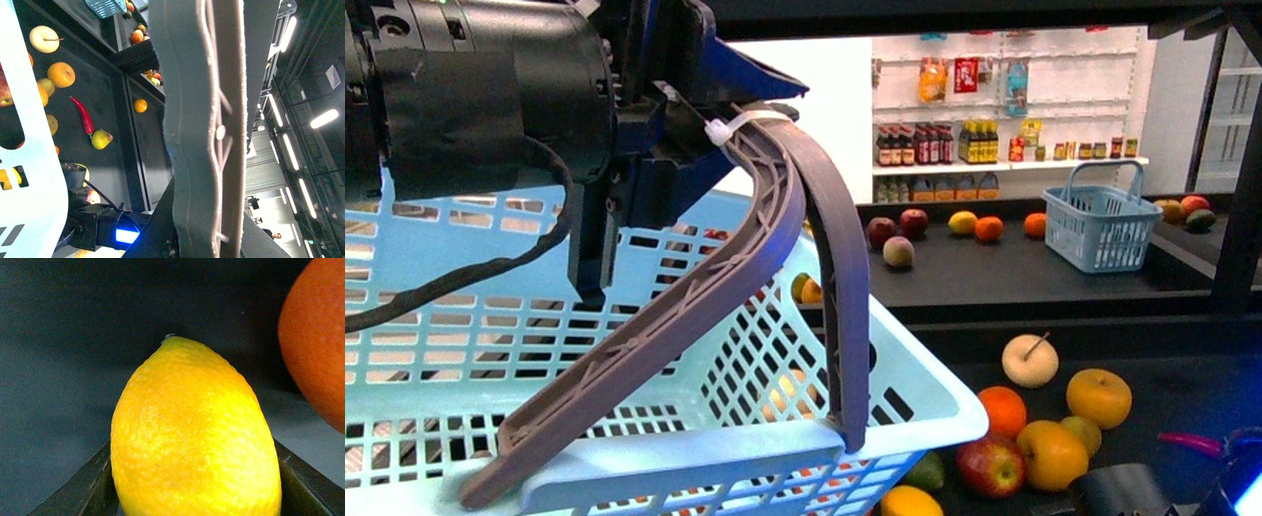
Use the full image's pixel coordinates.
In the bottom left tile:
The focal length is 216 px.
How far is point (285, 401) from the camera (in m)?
0.11
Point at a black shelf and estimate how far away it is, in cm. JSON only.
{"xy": [65, 339], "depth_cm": 11.0}
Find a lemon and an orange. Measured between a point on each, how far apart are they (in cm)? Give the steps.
Lemon: at (194, 430), depth ≈ 5.9 cm
Orange: at (318, 339), depth ≈ 6.8 cm
Gap in the image plane ≈ 4.9 cm
Depth gap = 6.8 - 5.9 = 0.9 cm
Straight-line distance = √(gap in the image plane² + depth gap²) = √(4.9² + 0.9²) = 5.0 cm
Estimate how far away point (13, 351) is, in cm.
10.9
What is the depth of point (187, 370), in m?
0.07
